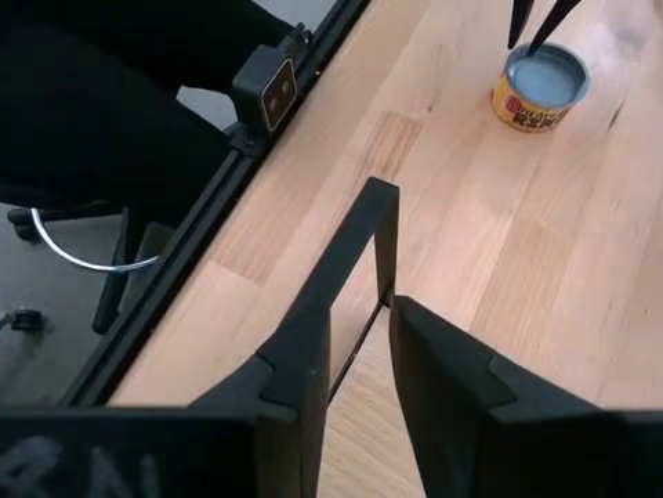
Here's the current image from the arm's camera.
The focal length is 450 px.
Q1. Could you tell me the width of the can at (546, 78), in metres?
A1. 0.059

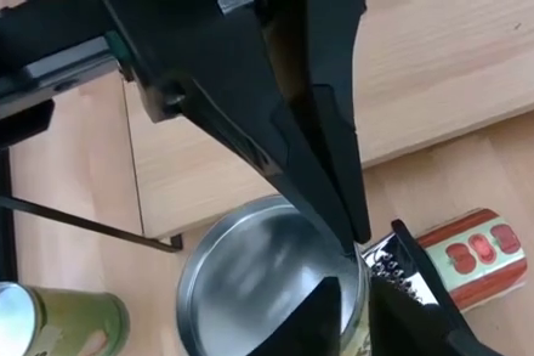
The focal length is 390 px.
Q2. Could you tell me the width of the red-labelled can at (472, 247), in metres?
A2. 0.056

